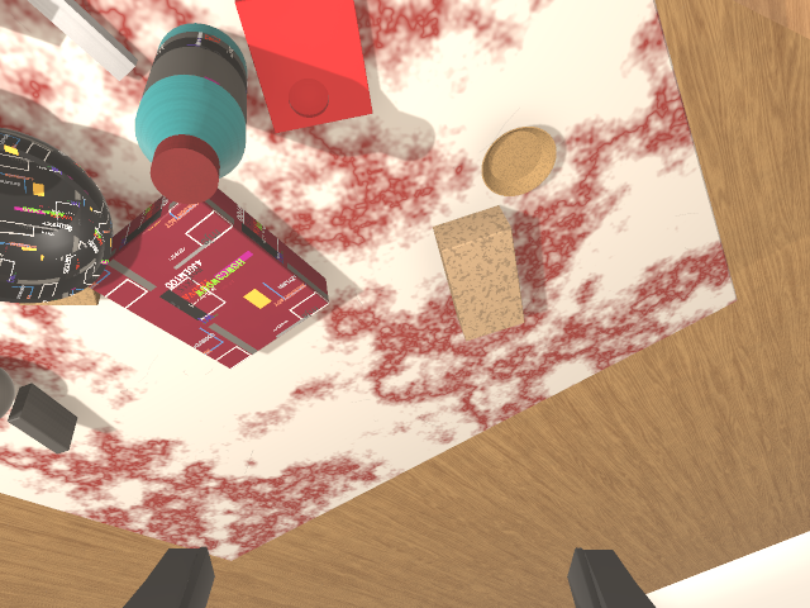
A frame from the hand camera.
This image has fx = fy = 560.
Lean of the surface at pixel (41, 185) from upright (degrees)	90
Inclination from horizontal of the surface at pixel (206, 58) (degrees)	90
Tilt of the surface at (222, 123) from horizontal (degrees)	62
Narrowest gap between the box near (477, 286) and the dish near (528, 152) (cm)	1.6
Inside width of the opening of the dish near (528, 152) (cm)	5.8
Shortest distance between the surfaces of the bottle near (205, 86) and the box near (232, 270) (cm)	4.5
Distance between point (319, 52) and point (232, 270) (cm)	17.0
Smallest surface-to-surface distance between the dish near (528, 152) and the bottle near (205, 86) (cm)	17.6
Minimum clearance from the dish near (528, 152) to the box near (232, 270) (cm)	15.9
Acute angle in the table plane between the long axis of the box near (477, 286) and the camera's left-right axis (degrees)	76
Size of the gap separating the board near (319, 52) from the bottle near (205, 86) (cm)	0.5
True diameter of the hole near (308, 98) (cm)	2.7
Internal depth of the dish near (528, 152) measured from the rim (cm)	0.9
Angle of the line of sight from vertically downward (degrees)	45
